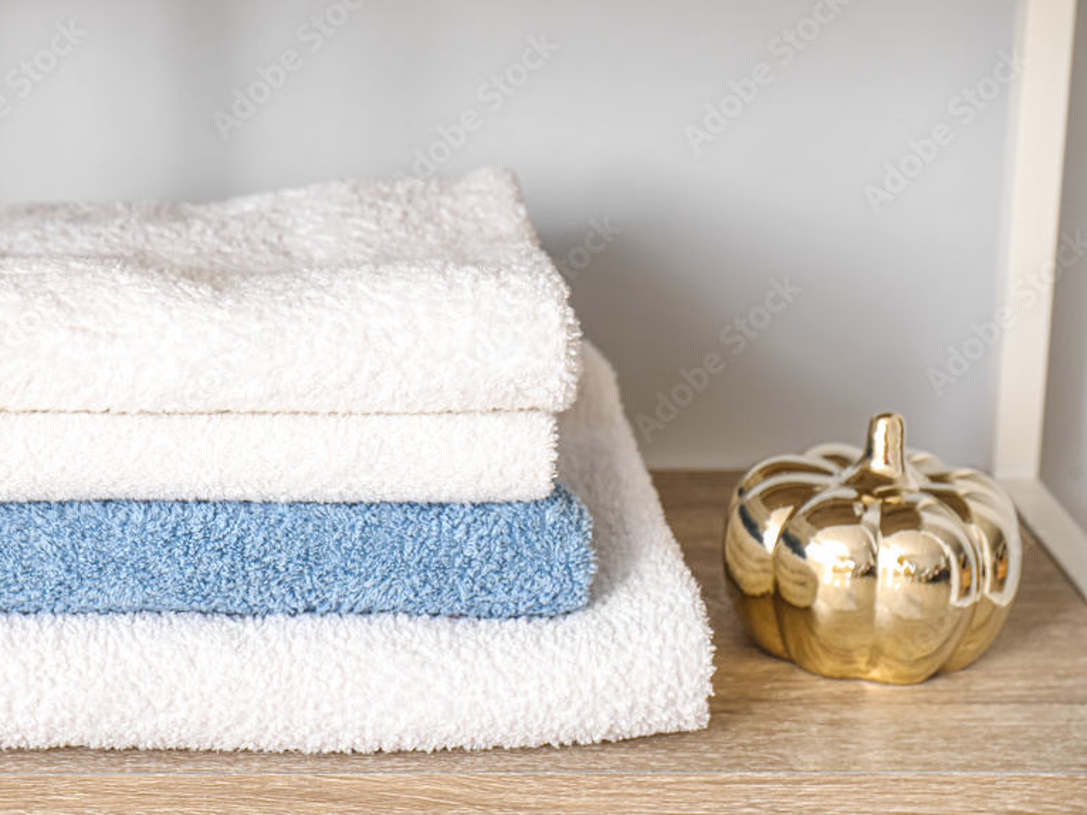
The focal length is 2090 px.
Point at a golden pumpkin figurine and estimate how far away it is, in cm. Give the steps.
Pixel: (872, 558)
Edges: (724, 544), (1016, 575)
Size in the image = sqrt((1016 - 724)^2 + (575 - 544)^2) = 294 px
Actual size: about 10.7 cm
Depth = focal length * actual size / size in the image = 2090 * 10.7 / 294 = 76.1 cm
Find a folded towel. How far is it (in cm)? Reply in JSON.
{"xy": [241, 307], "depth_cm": 71.2}
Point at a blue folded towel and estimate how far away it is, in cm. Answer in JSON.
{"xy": [261, 557], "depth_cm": 72.3}
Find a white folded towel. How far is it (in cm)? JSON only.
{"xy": [195, 668], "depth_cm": 71.7}
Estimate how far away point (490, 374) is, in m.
0.701
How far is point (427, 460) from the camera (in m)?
0.713
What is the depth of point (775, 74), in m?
0.997
